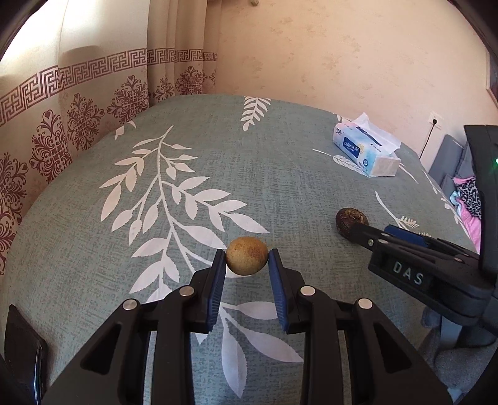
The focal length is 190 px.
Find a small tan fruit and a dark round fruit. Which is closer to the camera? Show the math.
Small tan fruit: pixel (246, 252), depth ≈ 11.3 cm
Dark round fruit: pixel (346, 217), depth ≈ 18.2 cm
Comparison: 11.3 < 18.2
Closer: small tan fruit
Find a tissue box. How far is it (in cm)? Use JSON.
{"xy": [367, 146], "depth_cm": 26.8}
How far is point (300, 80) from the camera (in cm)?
84.3
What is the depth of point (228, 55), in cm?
78.9
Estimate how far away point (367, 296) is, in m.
0.139
